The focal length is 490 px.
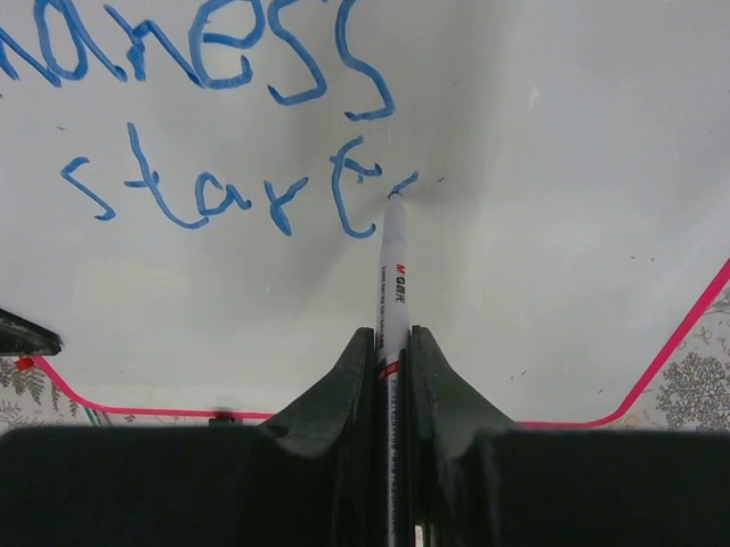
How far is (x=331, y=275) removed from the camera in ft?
0.727

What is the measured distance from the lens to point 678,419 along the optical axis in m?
0.337

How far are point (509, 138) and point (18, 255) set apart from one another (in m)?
0.214

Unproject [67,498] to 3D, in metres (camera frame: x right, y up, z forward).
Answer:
(-0.019, -0.014, 0.032)

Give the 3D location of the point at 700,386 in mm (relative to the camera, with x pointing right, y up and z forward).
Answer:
(241, -81, 336)

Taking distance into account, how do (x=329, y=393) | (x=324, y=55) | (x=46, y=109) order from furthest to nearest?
(x=46, y=109)
(x=324, y=55)
(x=329, y=393)

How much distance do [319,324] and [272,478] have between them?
20.7 cm

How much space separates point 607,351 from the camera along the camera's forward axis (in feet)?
0.812

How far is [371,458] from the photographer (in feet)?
0.331

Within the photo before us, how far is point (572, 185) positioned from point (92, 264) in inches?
8.11

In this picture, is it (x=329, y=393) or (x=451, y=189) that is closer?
(x=329, y=393)

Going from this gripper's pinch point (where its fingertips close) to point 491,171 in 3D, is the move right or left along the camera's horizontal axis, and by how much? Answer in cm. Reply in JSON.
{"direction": "right", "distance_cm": 3.7}

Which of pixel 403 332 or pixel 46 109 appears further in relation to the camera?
pixel 46 109

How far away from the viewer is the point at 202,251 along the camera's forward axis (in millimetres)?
217

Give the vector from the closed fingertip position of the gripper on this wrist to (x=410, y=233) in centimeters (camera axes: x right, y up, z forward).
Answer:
(1.0, 3.6, 5.1)

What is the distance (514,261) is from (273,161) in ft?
0.349

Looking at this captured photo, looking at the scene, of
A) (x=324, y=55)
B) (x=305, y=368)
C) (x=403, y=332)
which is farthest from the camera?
(x=305, y=368)

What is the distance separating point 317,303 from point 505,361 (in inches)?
4.17

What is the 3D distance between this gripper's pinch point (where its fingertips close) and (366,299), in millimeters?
84

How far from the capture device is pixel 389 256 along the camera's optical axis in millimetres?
150

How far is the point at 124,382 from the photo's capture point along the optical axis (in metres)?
0.303

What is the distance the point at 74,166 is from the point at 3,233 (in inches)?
2.26

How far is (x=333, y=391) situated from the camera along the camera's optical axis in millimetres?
96

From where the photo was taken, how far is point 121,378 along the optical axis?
0.300 m

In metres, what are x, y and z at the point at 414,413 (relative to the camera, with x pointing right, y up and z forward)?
(0.010, -0.027, 0.095)

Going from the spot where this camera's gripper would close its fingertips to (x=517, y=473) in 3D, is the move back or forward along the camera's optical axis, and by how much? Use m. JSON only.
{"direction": "back", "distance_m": 0.115}

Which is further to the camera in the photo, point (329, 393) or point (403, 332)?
point (403, 332)
